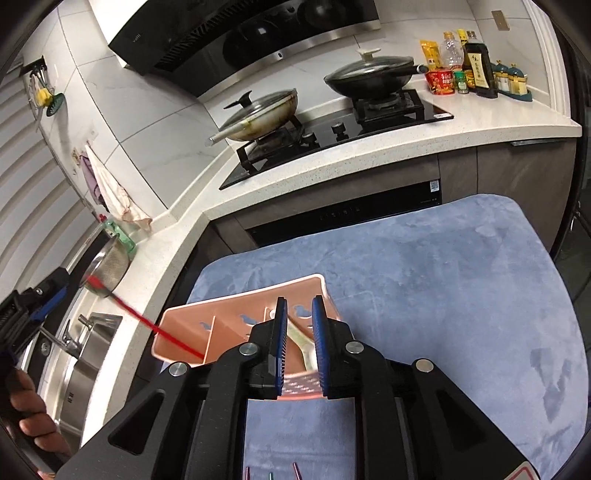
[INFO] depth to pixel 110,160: 55 cm
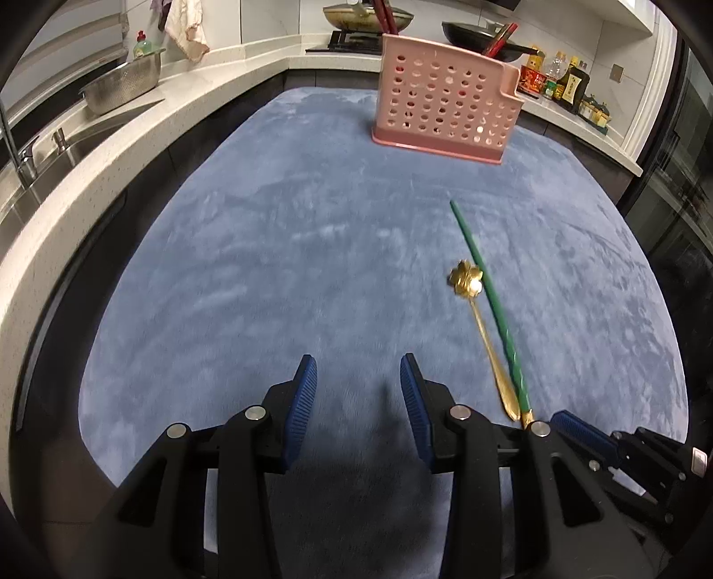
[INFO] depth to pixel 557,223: 26 cm
